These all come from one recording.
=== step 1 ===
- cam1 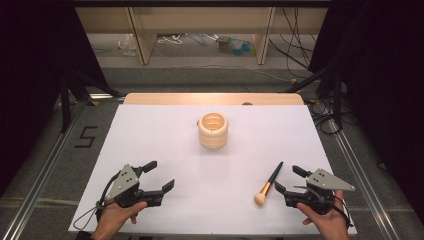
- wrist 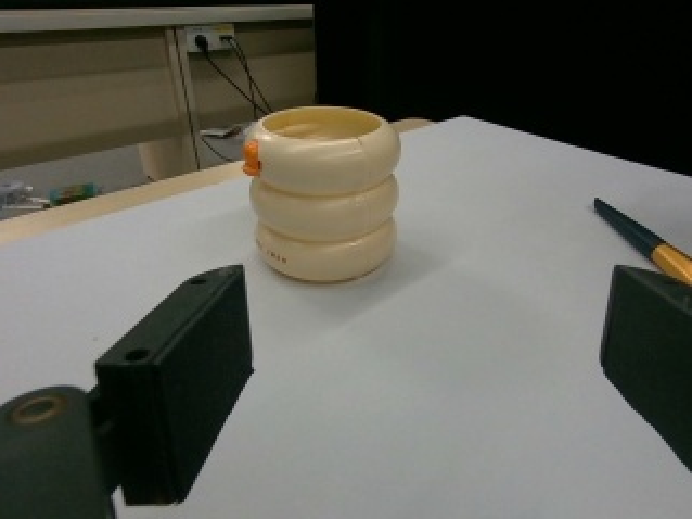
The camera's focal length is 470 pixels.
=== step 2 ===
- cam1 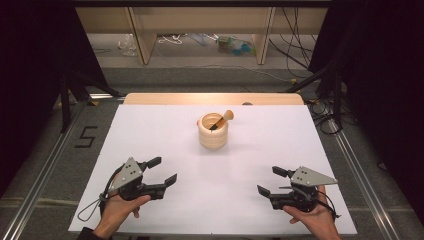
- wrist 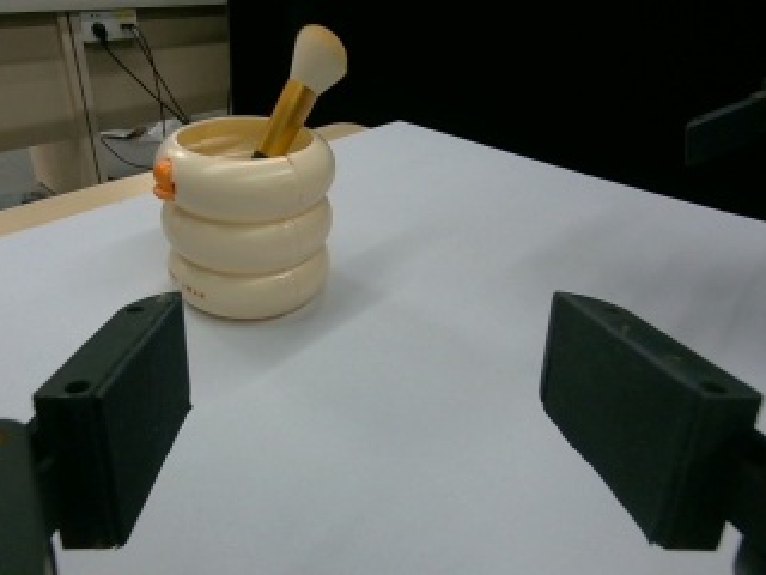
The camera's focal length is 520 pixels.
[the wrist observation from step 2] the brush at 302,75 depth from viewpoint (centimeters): 30
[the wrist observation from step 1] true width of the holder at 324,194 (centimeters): 10
